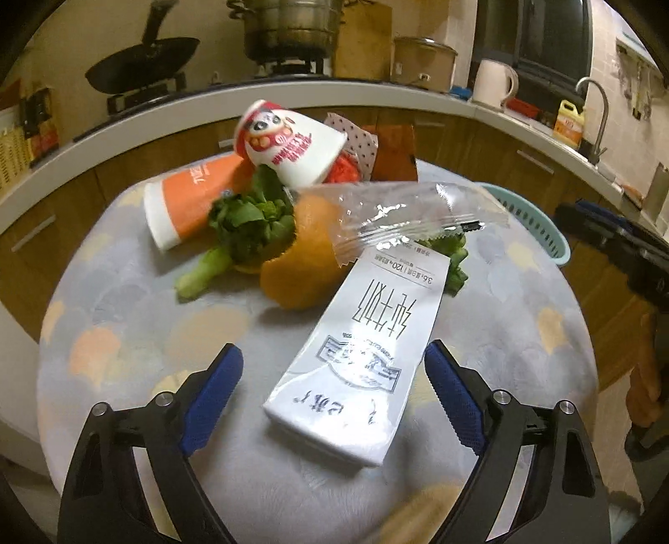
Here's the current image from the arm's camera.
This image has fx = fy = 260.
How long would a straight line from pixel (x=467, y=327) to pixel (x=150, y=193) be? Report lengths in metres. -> 0.268 m
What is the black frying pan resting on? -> a stove burner
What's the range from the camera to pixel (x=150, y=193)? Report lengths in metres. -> 0.162 m
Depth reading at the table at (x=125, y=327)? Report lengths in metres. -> 0.139 m
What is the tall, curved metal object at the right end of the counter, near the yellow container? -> It is a kitchen faucet.
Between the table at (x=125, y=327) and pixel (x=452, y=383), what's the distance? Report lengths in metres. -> 0.204 m
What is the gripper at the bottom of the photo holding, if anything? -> The gripper isn't holding anything; its jaws are open.
